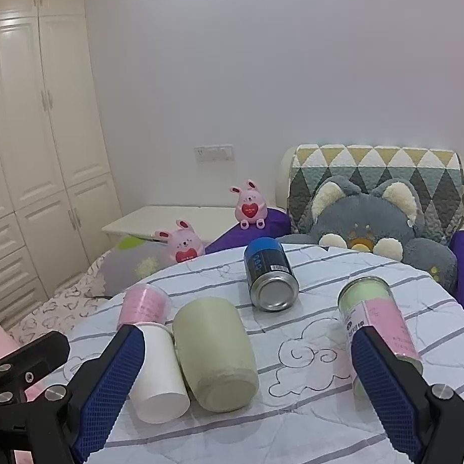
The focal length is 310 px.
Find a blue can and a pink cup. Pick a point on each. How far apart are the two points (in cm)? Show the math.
Blue can: at (270, 277), depth ≈ 38.8 cm
Pink cup: at (144, 302), depth ≈ 37.3 cm
Gap across the image ≈ 16.1 cm
Depth gap = 38.8 - 37.3 = 1.5 cm
Total distance = sqrt(gap across the image^2 + depth gap^2) = sqrt(16.1^2 + 1.5^2) = 16.2 cm
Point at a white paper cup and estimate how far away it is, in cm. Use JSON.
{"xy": [158, 395], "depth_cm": 23.9}
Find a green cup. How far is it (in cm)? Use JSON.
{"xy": [211, 340], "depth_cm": 28.1}
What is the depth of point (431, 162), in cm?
91.7
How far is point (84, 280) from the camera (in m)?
1.491
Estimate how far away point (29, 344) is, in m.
0.117
